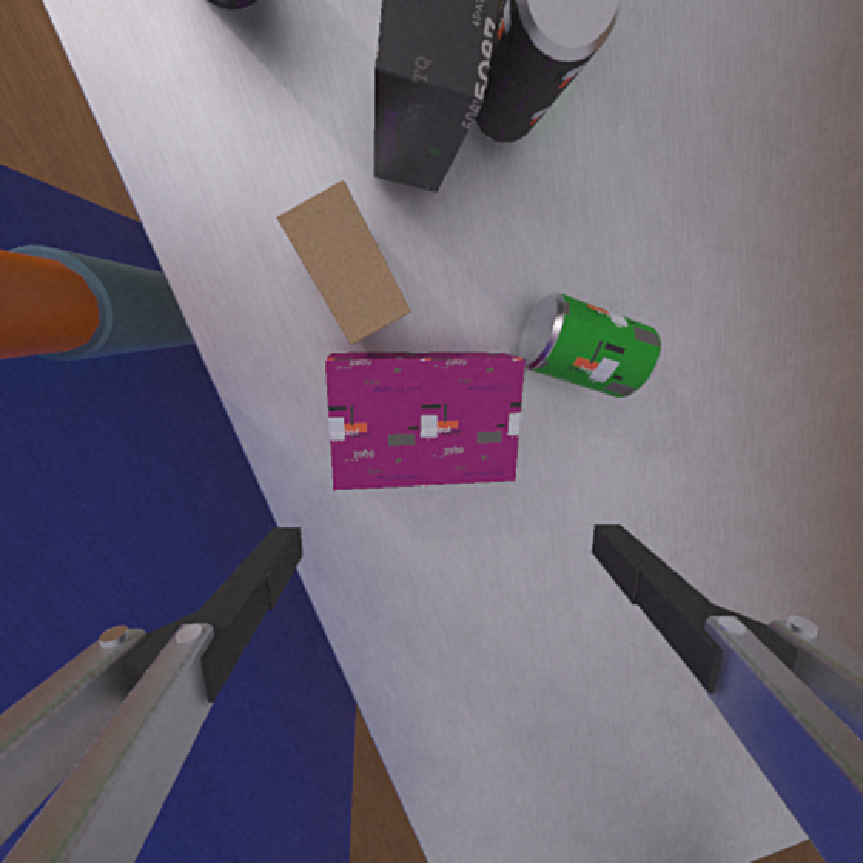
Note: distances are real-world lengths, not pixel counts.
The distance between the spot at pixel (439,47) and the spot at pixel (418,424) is 0.24 meters.
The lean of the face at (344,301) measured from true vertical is 90 deg.
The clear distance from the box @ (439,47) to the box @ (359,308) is 0.03 meters.
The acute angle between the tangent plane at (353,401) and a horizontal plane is 0 deg.
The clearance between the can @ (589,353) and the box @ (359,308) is 0.12 meters.
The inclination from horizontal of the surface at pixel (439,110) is 90 deg.
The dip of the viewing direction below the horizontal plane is 72 deg.
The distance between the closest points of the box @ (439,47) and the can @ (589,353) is 0.13 meters.
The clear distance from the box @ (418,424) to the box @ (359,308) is 0.01 meters.
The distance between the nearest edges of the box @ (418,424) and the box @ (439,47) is 0.14 meters.
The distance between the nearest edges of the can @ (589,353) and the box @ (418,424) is 0.01 meters.
